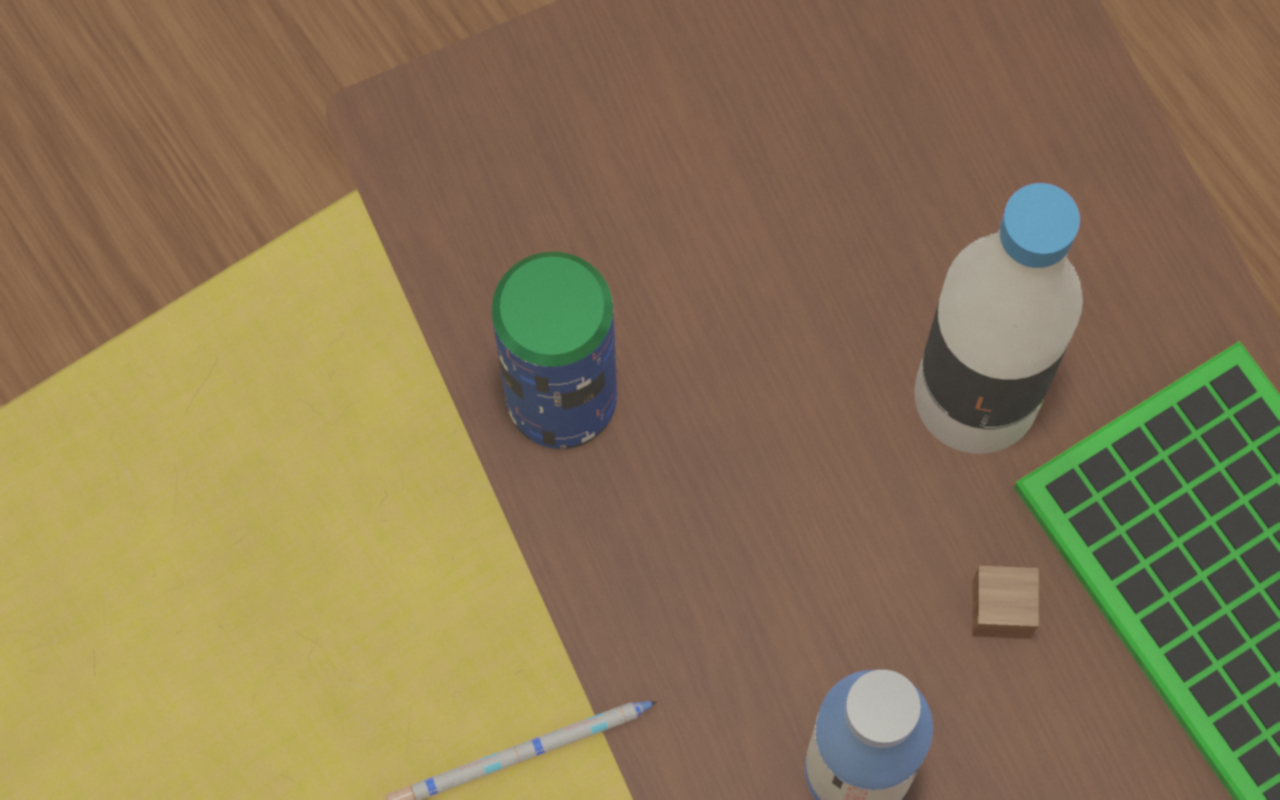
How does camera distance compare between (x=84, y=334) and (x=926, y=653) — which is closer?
(x=926, y=653)

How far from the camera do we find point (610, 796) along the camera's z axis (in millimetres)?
1257

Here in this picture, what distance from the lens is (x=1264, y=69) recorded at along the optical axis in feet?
6.635

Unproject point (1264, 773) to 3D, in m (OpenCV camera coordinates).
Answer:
(0.283, 0.169, 1.241)

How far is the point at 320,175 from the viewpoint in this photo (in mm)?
2001

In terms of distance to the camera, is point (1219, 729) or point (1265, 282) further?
point (1265, 282)

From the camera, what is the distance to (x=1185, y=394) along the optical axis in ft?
4.261

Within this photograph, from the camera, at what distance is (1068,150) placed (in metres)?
1.352

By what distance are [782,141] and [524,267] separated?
0.702 feet

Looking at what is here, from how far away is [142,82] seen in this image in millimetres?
2024

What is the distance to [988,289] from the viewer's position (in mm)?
1147

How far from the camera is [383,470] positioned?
51.36 inches

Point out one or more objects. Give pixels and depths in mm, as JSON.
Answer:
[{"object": "pen", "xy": [521, 752], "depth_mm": 1255}, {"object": "cube", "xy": [1005, 602], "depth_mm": 1255}]

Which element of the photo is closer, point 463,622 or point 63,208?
point 463,622

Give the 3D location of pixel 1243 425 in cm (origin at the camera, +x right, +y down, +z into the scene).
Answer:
(28.4, 1.2, 129.1)

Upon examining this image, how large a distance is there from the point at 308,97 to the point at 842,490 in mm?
839

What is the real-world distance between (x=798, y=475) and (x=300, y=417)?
0.787ft

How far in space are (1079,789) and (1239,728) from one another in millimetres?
78
